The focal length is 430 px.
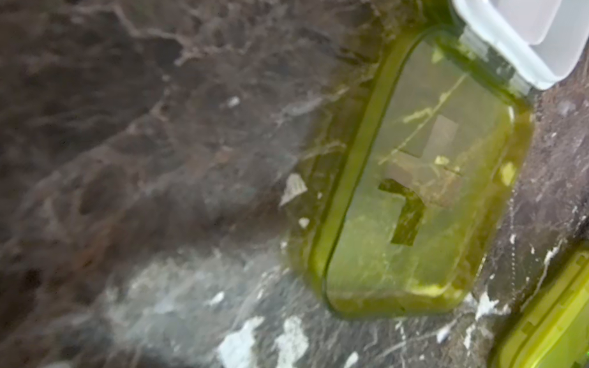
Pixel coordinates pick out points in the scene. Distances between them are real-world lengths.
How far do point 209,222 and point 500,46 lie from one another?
3.12 inches

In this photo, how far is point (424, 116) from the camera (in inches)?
4.36

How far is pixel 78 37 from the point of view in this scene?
68mm

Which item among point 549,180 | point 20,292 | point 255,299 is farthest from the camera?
point 549,180

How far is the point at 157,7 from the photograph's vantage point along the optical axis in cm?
7.1

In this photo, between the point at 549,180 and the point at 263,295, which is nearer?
the point at 263,295

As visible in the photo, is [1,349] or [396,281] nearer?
[1,349]

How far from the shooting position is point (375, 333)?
133mm

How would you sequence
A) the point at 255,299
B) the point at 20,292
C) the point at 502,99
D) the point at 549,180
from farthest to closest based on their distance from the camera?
the point at 549,180 > the point at 502,99 > the point at 255,299 > the point at 20,292

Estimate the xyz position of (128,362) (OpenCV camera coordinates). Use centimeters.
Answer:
(-3.0, 3.1, 9.1)

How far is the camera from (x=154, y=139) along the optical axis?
3.09 inches

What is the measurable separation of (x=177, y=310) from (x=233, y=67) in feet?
0.151

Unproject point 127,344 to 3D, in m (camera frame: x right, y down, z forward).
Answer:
(-0.030, 0.028, 0.089)

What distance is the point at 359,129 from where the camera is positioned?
100 mm

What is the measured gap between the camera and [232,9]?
0.253 ft

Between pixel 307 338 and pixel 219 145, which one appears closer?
pixel 219 145

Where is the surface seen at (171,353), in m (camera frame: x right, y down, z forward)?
(-0.023, 0.032, 0.095)

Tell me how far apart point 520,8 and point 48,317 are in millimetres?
112

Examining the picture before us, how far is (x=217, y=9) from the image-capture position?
0.076 m

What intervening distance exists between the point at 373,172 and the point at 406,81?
0.91 inches

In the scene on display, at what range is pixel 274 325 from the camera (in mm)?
108
